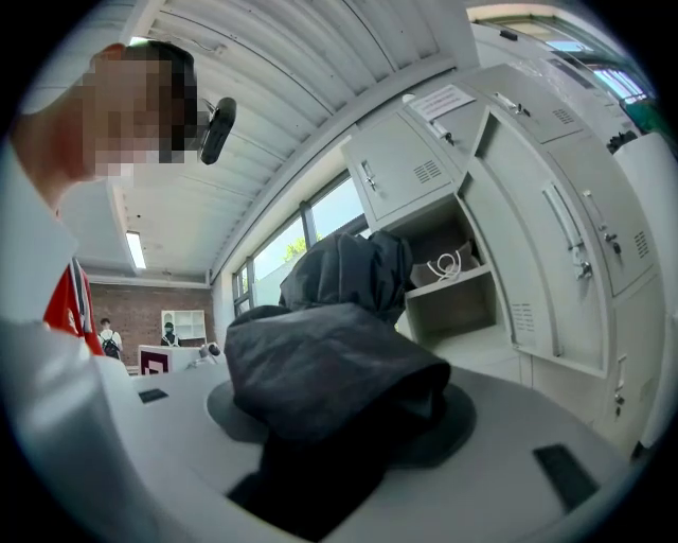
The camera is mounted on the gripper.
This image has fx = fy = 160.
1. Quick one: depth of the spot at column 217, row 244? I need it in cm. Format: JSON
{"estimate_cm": 257.5}
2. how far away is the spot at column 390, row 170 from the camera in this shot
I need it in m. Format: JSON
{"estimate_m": 0.465}
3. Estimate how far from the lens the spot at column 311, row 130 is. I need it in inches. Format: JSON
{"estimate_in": 52.0}
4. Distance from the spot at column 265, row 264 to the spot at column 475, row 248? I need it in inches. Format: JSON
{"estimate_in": 103.2}
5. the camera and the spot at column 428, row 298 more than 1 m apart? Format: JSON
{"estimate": false}
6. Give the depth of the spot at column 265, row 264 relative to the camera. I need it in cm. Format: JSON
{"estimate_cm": 246.3}
